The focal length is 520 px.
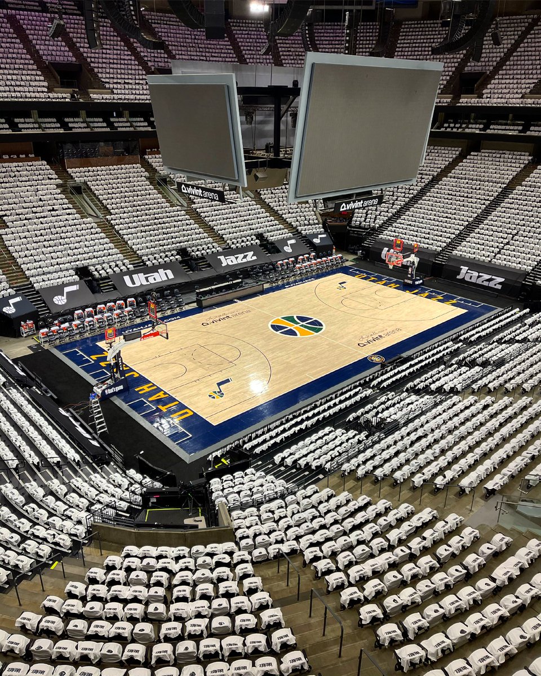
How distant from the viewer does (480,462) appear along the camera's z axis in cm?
1385

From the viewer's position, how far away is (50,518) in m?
11.8

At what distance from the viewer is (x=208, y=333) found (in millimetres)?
25391

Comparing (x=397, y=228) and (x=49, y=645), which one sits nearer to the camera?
(x=49, y=645)

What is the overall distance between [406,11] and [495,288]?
3143 centimetres

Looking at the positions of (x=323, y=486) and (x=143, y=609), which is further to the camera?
(x=323, y=486)

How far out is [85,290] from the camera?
27594mm

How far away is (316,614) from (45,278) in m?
23.5

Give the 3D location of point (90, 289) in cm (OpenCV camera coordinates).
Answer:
(-976, -264, 2811)

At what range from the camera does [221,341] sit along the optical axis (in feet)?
80.7

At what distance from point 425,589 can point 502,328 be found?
62.3ft

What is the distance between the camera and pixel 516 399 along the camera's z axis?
58.1ft

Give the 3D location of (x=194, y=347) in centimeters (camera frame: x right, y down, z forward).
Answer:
(-350, 46, 2394)

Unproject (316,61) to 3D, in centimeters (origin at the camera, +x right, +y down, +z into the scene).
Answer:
(87, -528, 988)

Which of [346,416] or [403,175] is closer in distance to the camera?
[403,175]

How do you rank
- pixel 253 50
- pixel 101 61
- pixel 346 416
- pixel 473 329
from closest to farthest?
pixel 346 416 → pixel 473 329 → pixel 101 61 → pixel 253 50

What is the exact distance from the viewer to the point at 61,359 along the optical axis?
22906 millimetres

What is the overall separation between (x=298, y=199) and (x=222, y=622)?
844 cm

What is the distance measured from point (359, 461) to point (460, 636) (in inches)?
253

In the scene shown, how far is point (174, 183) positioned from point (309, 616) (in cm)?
3319

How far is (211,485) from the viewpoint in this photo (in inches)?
547

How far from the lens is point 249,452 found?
16.1 m

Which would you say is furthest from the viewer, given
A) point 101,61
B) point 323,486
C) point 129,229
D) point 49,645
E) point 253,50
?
point 253,50
